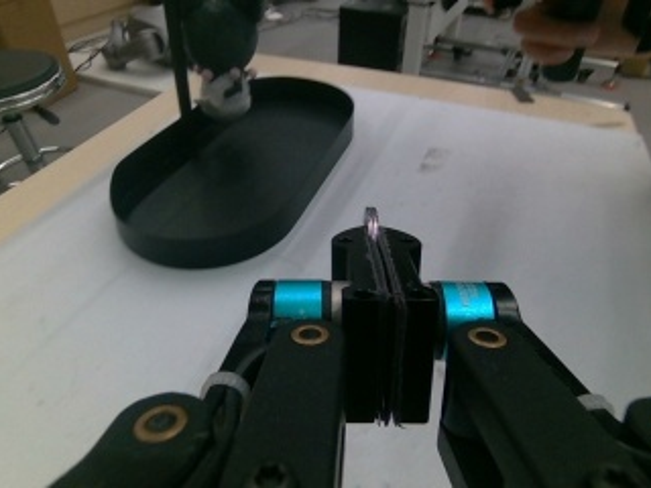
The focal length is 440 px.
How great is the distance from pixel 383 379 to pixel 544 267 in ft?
0.954

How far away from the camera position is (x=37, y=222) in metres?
0.360

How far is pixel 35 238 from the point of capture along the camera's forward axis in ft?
1.135

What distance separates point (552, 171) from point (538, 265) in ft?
0.470

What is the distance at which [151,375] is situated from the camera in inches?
10.17

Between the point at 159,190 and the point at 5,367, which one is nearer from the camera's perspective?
the point at 5,367

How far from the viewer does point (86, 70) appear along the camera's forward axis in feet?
7.416

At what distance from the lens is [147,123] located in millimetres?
526

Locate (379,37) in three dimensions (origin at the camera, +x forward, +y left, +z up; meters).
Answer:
(1.980, -0.244, 0.930)

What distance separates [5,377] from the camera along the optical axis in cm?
25.7

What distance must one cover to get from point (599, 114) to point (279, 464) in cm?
64.4

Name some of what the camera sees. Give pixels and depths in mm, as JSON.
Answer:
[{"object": "shallow black oval tray", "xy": [291, 173], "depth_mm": 418}]

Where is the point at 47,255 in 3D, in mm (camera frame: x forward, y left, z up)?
(332, 209, -8)

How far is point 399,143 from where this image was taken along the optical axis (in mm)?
464

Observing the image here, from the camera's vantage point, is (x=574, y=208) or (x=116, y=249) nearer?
(x=116, y=249)

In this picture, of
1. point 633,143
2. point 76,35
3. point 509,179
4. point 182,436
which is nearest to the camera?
point 182,436

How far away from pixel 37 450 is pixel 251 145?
12.47 inches

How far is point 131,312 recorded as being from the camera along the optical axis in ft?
0.961
